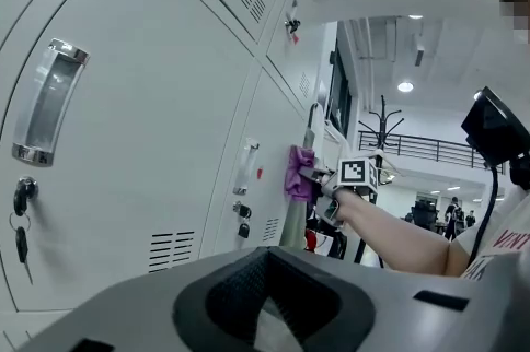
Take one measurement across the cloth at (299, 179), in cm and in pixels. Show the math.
Physical size ~ 14.7 cm
Opposite edges: (298, 200), (301, 148)
Size in pixels = sqrt((301 - 298)**2 + (200 - 148)**2) = 52 px
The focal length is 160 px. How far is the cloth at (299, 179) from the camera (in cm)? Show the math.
Distance = focal length * physical size / size in pixels = 160 * 14.7 / 52 = 45.2 cm
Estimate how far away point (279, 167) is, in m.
0.433
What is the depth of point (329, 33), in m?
1.982
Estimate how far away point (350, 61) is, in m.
3.814
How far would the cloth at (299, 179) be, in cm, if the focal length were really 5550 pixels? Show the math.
Distance = focal length * physical size / size in pixels = 5550 * 14.7 / 52 = 1568.9 cm
